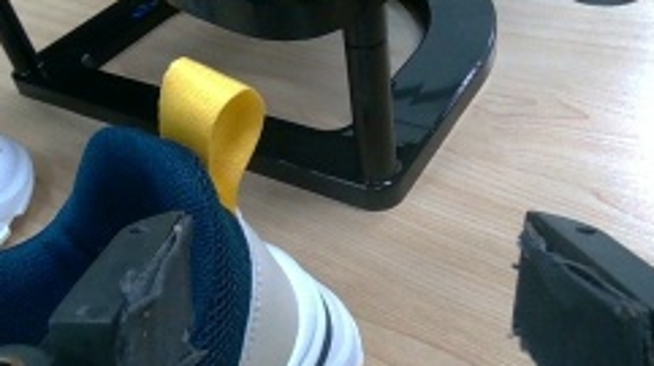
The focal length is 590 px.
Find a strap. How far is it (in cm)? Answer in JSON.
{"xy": [210, 104], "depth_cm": 13.6}
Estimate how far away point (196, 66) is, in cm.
14.1
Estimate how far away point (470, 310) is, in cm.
21.5
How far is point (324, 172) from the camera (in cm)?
26.2
